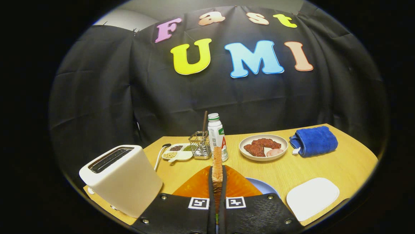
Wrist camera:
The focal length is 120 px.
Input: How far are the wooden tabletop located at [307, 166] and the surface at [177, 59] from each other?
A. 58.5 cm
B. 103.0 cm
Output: B.
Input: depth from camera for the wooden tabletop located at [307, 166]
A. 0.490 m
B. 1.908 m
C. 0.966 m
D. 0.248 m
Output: D.
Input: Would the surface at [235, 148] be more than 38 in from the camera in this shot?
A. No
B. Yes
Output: A.
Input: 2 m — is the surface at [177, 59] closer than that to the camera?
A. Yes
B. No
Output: A.
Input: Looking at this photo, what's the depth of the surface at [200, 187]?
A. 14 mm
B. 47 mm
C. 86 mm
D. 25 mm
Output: C.
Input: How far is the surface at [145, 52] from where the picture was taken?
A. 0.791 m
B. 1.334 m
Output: A.
